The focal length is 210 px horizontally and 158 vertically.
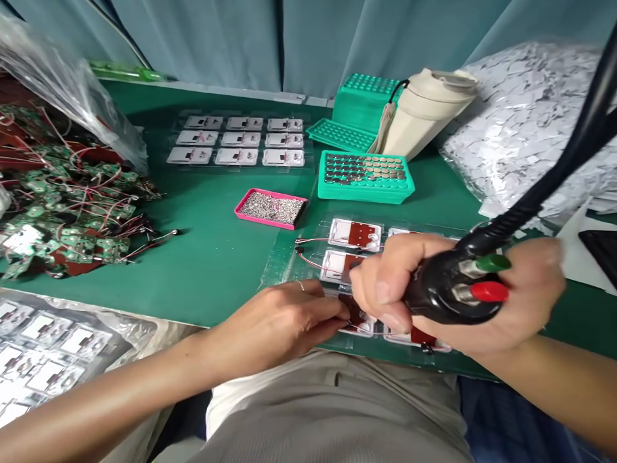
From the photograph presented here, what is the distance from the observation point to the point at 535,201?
0.083 meters

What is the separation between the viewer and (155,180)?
0.317m

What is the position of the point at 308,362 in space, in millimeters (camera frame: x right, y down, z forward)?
(-1, 267, 312)

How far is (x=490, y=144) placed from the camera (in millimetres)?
322

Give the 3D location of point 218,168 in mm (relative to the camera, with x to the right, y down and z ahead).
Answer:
(-152, -140, 337)

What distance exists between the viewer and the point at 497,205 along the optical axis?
0.337 m

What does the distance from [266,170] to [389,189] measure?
0.200m

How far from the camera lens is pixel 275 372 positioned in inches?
12.05

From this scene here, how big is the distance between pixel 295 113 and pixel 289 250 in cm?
42.0

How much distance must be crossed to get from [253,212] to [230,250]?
0.079 metres

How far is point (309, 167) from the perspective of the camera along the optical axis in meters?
0.356

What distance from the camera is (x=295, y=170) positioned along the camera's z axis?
0.352 m

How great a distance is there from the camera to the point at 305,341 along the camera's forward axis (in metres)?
0.168

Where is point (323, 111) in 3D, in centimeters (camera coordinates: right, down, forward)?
(3.3, -36.2, 47.4)

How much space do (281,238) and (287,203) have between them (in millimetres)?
75

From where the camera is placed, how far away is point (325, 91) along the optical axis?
1.678 feet
